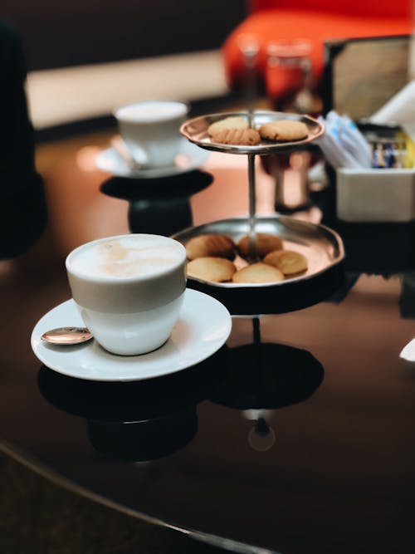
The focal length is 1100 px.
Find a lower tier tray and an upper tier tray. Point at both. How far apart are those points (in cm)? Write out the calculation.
Lower tier tray: pixel (289, 288), depth ≈ 99.5 cm
Upper tier tray: pixel (256, 120), depth ≈ 108.7 cm
Difference across the image ≈ 16.7 cm
Depth difference = 108.7 − 99.5 = 9.2 cm
Straight-line distance = √(difference across the image² + depth difference²) = √(16.7² + 9.2²) = 19.1 cm
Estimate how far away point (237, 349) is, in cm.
91.5
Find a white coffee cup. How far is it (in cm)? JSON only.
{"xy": [129, 290], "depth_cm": 83.9}
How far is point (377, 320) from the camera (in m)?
0.956
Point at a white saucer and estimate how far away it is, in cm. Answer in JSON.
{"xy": [163, 360], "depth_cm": 86.0}
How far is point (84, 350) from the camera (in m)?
0.880
